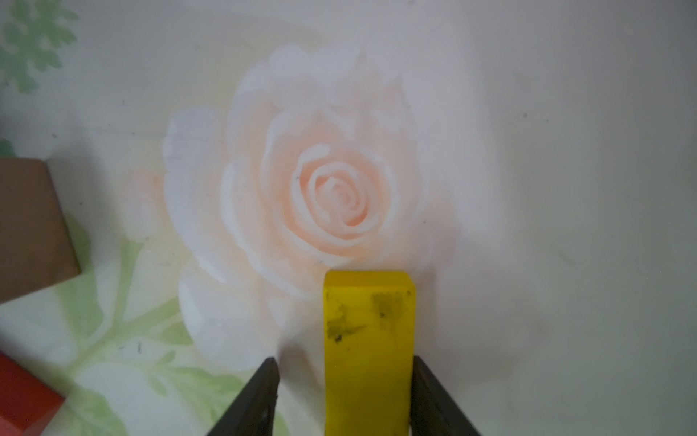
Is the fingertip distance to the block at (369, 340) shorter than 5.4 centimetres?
Yes

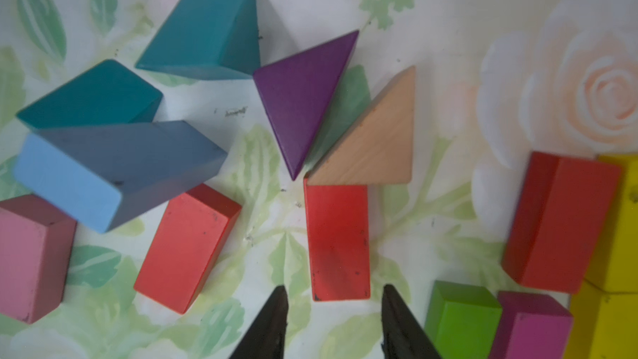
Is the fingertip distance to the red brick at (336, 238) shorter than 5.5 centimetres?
Yes

